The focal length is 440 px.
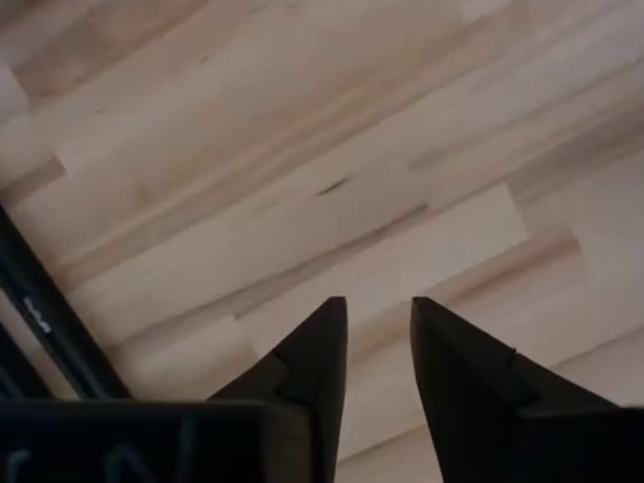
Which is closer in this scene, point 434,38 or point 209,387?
point 434,38

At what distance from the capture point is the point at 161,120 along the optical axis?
0.288m

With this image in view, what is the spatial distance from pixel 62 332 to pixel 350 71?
0.260 m

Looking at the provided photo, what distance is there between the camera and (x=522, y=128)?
0.271m

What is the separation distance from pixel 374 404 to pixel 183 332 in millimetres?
149

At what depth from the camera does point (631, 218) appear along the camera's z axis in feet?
0.908

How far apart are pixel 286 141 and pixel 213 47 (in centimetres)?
7.3

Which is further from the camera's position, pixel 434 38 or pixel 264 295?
pixel 264 295

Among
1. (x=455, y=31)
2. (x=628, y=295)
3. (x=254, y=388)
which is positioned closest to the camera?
(x=254, y=388)

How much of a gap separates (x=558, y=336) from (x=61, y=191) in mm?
360

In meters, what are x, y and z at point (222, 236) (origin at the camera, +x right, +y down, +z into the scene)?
(-0.068, -0.003, 0.301)

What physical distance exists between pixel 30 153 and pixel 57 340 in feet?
0.419

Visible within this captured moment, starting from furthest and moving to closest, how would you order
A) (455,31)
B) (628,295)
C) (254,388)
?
(628,295)
(455,31)
(254,388)

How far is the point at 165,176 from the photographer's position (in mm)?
295

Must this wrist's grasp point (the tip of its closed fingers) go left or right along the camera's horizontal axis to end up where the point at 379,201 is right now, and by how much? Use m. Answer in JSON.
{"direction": "right", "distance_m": 0.023}

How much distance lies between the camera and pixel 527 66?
26.4 cm

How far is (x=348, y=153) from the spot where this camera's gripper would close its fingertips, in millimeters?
191

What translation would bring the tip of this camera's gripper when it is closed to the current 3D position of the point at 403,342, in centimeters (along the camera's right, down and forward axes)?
(4.3, 5.2, 19.7)

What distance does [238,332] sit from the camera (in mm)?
313

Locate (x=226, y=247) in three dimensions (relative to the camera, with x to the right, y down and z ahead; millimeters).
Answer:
(-66, 4, 302)

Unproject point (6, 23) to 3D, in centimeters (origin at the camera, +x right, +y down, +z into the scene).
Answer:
(-20.1, -13.9, 28.4)

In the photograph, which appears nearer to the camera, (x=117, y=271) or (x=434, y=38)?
(x=434, y=38)

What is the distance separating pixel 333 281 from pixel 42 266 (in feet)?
0.671

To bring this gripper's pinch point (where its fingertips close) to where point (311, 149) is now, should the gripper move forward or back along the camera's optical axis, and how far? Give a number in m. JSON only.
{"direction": "forward", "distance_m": 0.176}

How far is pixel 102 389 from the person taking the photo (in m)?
0.309

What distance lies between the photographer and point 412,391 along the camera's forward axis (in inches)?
12.32

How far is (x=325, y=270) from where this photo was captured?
300 mm
